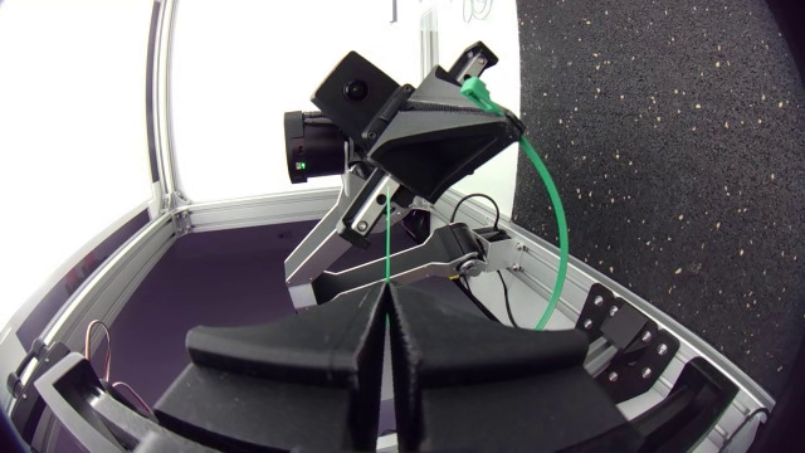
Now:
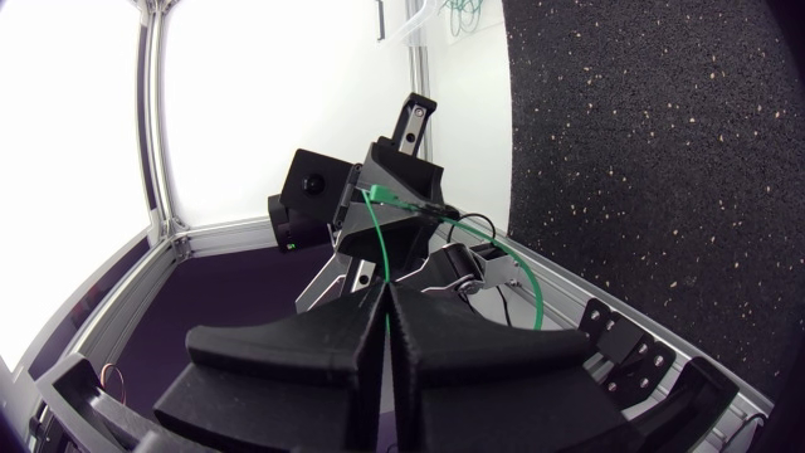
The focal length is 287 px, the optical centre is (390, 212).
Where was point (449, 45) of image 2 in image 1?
[460, 32]
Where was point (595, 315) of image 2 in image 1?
[598, 300]
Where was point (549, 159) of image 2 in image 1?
[555, 142]
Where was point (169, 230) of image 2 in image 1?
[170, 204]
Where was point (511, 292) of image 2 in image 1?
[512, 277]
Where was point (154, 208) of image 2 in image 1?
[156, 180]
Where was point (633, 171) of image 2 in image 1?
[639, 155]
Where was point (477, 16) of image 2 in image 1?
[489, 4]
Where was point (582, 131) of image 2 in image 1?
[590, 115]
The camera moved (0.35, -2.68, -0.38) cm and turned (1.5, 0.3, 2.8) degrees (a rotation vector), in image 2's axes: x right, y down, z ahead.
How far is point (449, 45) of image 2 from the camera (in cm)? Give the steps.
Same point in image 1: (460, 32)
Lens distortion: too large to triangulate
Estimated depth ≈ 59.4 cm
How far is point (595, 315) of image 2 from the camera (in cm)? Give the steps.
Same point in image 1: (598, 300)
Lens distortion: too large to triangulate
Estimated depth ≈ 28.5 cm
